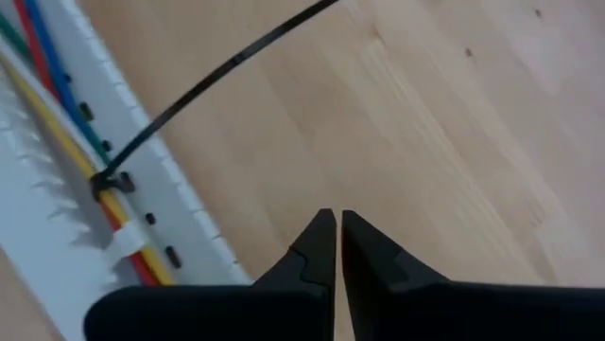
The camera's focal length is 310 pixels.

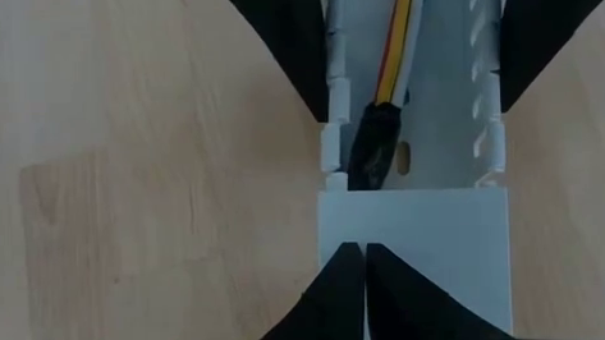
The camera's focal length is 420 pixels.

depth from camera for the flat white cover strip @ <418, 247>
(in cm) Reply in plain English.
10.2 cm, roughly.
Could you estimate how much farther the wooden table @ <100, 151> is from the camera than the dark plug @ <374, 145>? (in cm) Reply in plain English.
My estimate is 6.3 cm.
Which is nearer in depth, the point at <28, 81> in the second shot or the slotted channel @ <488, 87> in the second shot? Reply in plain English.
Looks like the slotted channel @ <488, 87> in the second shot.
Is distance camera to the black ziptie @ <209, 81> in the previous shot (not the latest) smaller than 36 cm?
yes
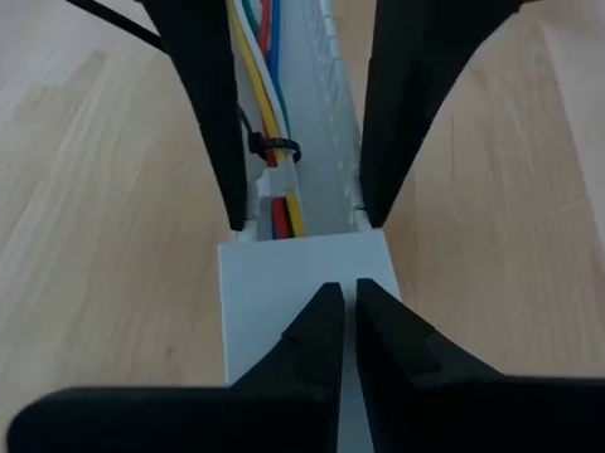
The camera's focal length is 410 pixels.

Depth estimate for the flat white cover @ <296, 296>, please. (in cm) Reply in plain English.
It's 11.1 cm away.
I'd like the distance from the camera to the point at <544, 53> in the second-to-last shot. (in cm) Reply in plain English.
That's 10.0 cm.
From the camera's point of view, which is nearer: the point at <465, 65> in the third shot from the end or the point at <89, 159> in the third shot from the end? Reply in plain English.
The closer one is the point at <89, 159> in the third shot from the end.
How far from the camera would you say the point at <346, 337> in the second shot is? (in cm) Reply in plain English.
5.9 cm.
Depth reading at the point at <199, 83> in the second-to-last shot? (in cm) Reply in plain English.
That's 18.5 cm.
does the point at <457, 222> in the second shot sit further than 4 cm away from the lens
yes
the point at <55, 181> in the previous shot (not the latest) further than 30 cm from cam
no
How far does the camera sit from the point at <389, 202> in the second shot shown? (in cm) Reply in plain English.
10.3 cm from the camera.
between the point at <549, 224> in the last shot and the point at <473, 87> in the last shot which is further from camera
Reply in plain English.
That's the point at <473, 87> in the last shot.
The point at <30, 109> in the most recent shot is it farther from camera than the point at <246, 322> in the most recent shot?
yes
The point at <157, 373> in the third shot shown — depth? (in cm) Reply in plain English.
Maybe 14.6 cm.
